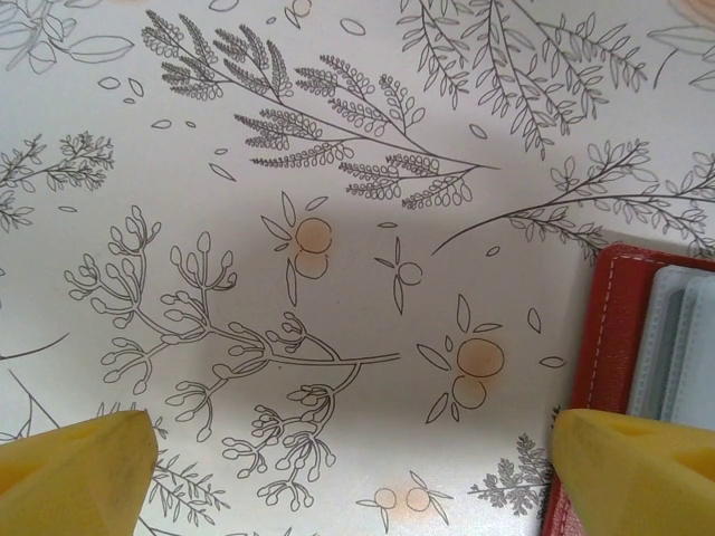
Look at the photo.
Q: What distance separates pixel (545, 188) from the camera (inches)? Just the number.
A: 4.7
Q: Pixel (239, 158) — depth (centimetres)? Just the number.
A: 12.8
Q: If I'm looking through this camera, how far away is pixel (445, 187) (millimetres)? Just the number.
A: 122
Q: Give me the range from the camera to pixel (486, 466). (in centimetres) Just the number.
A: 12.0
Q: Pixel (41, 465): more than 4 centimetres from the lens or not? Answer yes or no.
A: Yes
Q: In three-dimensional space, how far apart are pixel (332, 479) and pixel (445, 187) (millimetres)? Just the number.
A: 89
